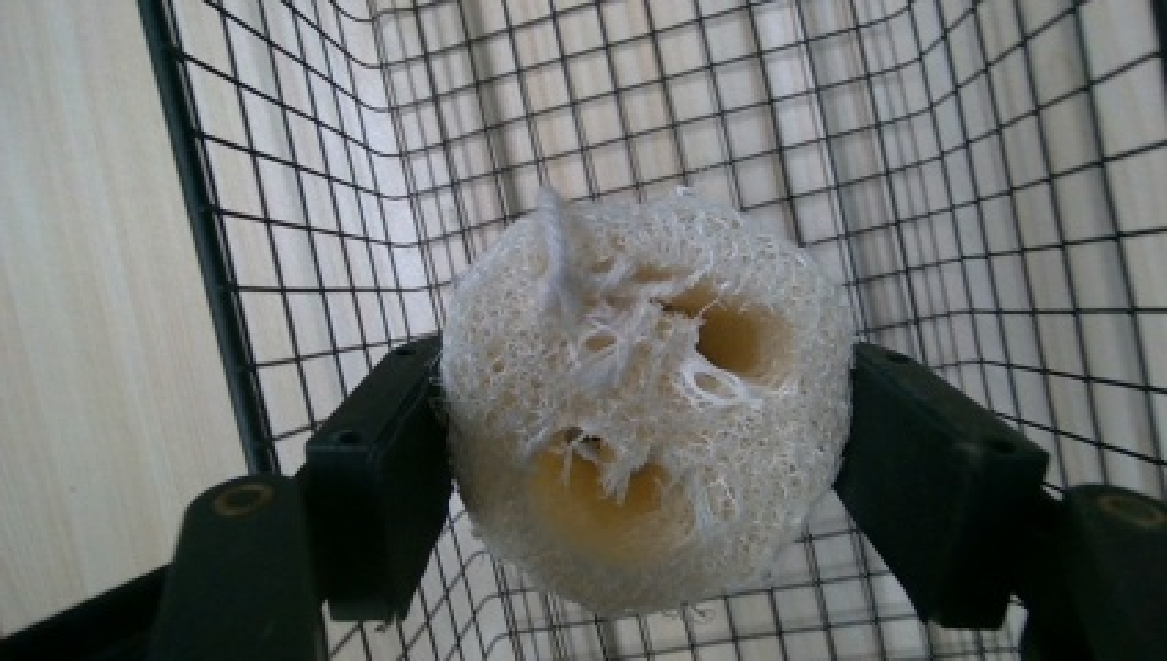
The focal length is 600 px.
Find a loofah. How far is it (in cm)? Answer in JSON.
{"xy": [645, 353], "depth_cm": 7.0}
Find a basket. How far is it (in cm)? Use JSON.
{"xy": [934, 130], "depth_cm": 15.5}
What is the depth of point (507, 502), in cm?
7.4
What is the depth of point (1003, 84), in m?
0.15
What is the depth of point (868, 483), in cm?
8.1
